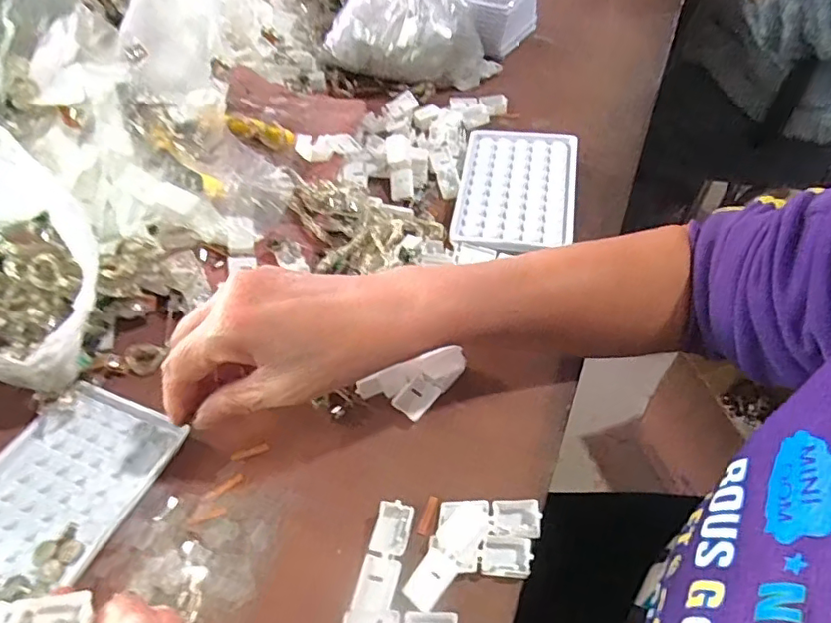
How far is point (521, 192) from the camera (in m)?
0.466
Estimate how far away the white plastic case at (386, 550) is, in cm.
30.4
